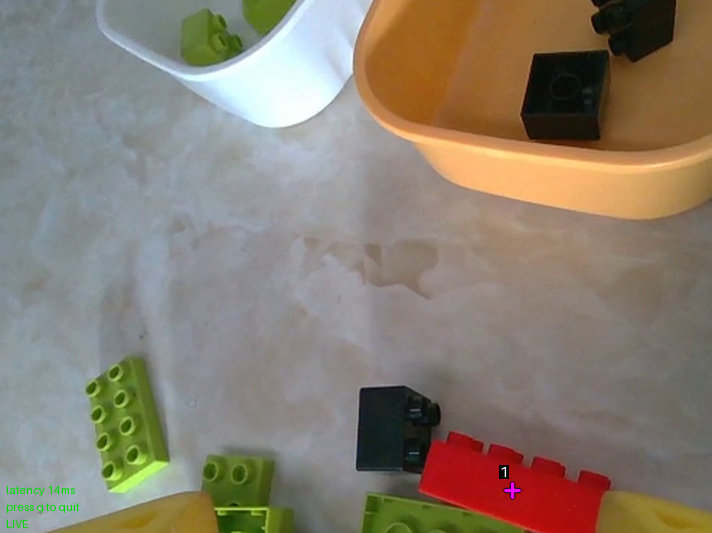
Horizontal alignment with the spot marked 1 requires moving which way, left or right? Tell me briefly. Easy: right.
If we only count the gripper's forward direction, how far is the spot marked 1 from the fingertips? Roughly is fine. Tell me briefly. Around 74 millimeters forward.
